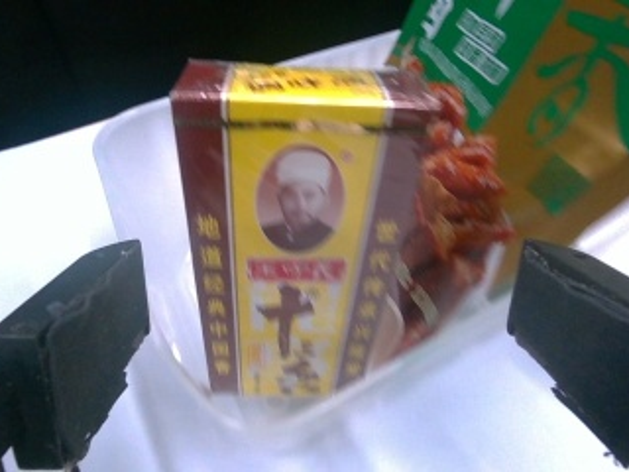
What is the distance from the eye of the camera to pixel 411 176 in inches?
4.23

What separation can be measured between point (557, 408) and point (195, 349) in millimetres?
167

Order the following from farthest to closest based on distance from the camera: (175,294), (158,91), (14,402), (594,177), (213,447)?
(158,91)
(175,294)
(213,447)
(594,177)
(14,402)

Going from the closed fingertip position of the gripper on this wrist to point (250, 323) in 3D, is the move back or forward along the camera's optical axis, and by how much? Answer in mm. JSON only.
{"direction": "forward", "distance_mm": 25}

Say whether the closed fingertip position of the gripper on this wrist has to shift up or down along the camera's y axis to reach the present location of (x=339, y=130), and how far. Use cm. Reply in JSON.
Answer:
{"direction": "up", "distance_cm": 3.1}

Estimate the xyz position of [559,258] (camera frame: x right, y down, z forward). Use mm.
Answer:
(46, 4, 83)

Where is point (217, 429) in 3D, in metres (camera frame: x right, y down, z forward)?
(-0.043, 0.085, 0.184)

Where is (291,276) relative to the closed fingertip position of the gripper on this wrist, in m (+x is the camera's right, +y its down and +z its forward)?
(-0.010, 0.006, 0.014)

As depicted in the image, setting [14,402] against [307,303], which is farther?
[307,303]

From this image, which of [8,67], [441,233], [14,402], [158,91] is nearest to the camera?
[14,402]

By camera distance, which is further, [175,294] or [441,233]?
[175,294]

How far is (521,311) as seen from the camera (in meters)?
0.091

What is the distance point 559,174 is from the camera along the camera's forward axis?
13.2 cm

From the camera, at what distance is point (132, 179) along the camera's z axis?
0.190 meters

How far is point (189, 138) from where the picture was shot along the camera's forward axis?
0.097 metres

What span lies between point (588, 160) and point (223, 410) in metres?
0.168

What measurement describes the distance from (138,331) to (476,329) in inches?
6.84

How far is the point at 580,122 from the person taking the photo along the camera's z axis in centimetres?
12.7

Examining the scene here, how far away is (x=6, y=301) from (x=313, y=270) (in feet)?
0.679

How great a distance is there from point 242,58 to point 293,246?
1252 mm

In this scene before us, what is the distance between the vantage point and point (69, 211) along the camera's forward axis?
28.4 centimetres

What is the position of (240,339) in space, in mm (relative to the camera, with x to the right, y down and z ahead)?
(-25, 35, 142)

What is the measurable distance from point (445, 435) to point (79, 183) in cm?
28.5

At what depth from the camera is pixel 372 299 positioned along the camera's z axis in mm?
135

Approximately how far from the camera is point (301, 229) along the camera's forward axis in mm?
116

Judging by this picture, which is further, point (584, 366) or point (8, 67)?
point (8, 67)

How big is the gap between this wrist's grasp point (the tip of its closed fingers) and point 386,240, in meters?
0.019
